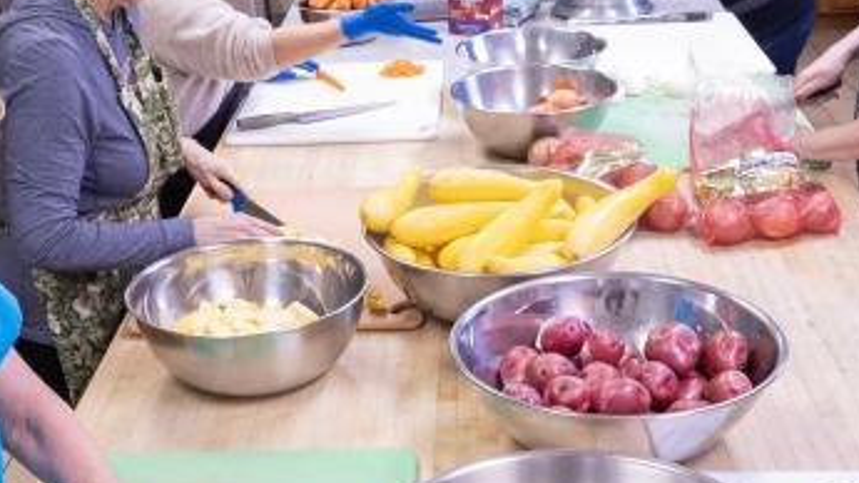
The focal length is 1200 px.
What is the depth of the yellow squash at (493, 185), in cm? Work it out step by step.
Edges: (426, 183), (547, 183)
Actual size parallel to the image plane: about 19.8 cm
Apparent size = 547 - 426 = 121 px
Depth = focal length * actual size / apparent size = 1200 * 19.8 / 121 = 196.4 cm
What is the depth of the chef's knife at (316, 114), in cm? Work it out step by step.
Edges: (238, 121), (389, 106)
Actual size parallel to the image plane: about 32.5 cm
Apparent size = sqrt((389 - 238)^2 + (121 - 106)^2) = 152 px
Depth = focal length * actual size / apparent size = 1200 * 32.5 / 152 = 256.6 cm
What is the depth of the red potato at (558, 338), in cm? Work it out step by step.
Edges: (534, 335), (592, 335)
Actual size parallel to the image plane: about 7.4 cm
Apparent size = 592 - 534 = 58 px
Depth = focal length * actual size / apparent size = 1200 * 7.4 / 58 = 153.1 cm
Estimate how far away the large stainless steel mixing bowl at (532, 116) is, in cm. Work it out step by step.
Edges: (470, 134), (606, 75)
Actual size parallel to the image plane: about 30.3 cm
Apparent size = sqrt((606 - 470)^2 + (134 - 75)^2) = 148 px
Depth = focal length * actual size / apparent size = 1200 * 30.3 / 148 = 245.7 cm
